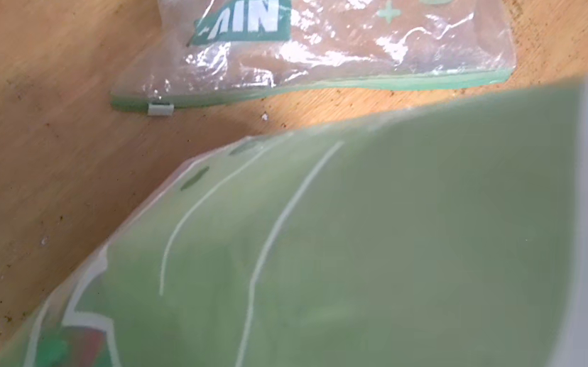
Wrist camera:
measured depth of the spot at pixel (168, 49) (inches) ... 9
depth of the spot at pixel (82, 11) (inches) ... 10
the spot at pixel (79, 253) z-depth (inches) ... 10
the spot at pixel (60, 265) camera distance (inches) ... 10
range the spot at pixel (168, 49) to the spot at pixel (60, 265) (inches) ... 5
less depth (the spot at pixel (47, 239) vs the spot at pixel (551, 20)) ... spot at pixel (47, 239)
